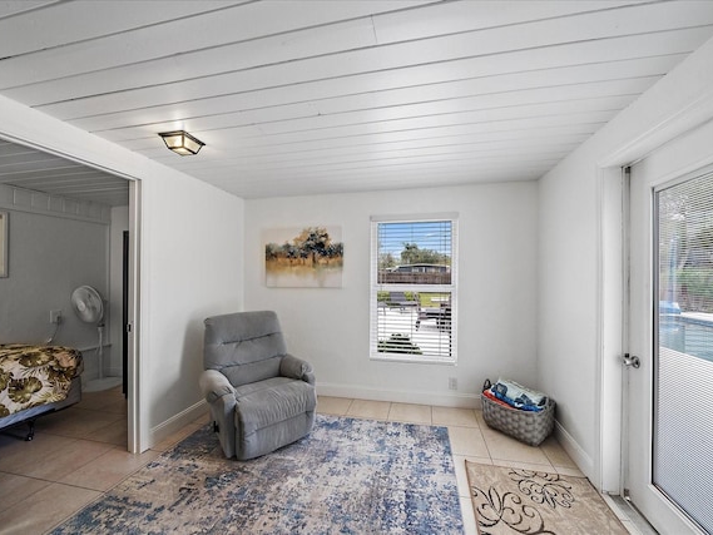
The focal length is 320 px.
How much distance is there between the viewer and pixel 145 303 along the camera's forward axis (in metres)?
2.49

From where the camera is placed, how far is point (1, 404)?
2484 mm

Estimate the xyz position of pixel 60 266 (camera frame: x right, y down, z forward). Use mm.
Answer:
(-3524, -16, 3903)

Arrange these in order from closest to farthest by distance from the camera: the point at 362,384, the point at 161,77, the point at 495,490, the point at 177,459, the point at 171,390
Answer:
the point at 161,77
the point at 495,490
the point at 177,459
the point at 171,390
the point at 362,384

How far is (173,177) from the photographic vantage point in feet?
9.10

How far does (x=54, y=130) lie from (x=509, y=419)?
3678mm

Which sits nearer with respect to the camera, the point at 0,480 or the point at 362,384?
the point at 0,480

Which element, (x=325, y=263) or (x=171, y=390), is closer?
(x=171, y=390)

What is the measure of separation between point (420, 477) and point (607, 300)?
166 centimetres

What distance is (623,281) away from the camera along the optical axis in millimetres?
1871

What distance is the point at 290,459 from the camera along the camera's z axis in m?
2.33

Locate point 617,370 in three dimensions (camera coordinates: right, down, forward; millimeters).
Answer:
(1602, 629, 1873)

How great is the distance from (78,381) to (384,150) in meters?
3.48

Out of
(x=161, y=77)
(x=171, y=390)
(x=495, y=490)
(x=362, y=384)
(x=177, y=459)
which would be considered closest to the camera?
(x=161, y=77)

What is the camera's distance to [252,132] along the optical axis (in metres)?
2.00

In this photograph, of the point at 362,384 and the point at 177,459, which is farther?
the point at 362,384

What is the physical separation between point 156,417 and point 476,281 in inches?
121

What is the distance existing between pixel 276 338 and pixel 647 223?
116 inches

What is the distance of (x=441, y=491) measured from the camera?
1.96 meters

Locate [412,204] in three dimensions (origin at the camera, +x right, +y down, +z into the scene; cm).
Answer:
(60, -66, 330)

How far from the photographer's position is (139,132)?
2026 millimetres

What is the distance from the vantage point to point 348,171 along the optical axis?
2748 mm

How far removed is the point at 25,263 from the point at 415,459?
4.48 metres
